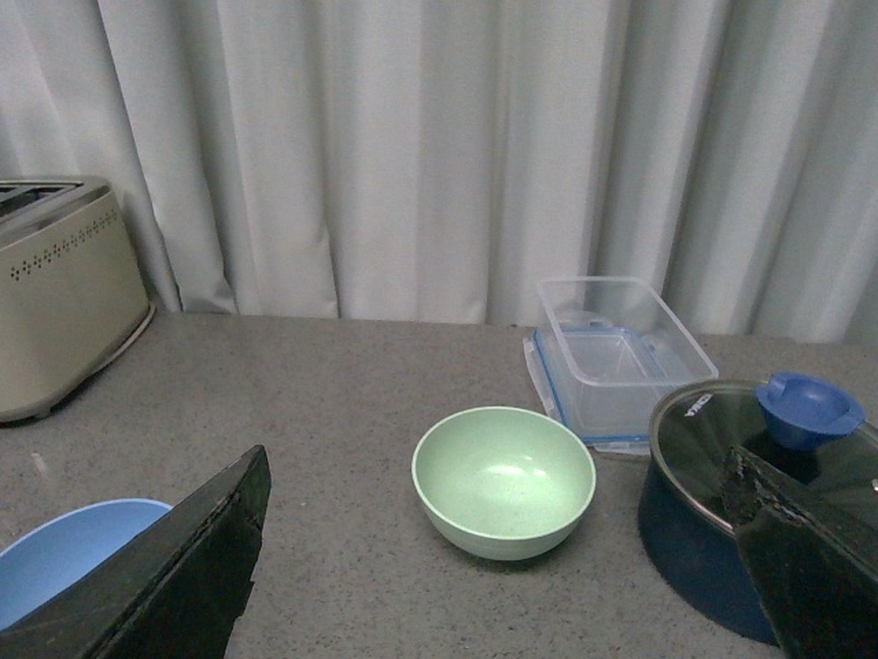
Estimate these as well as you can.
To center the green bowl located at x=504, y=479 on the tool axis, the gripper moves 4.5 cm right and 26.2 cm down.
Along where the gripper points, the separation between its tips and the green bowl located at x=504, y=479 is 25.9 cm.
